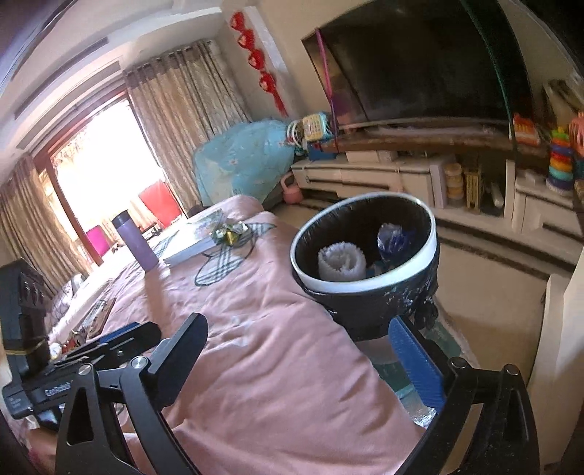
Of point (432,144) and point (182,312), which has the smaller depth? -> point (182,312)
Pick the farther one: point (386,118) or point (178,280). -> point (386,118)
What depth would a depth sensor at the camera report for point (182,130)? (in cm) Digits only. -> 193.4
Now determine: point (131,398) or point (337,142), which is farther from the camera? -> point (337,142)
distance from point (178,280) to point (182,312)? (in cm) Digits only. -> 12.2
